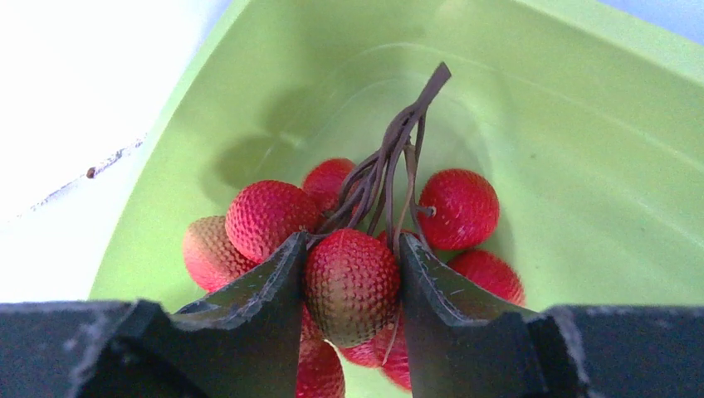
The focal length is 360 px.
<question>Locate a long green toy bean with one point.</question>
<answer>Not in frame.</answer>
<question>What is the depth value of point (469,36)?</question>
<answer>5.5 inches.</answer>
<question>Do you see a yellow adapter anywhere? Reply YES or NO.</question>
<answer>NO.</answer>
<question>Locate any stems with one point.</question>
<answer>(399,142)</answer>
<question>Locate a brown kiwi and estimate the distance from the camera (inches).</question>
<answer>Not in view.</answer>
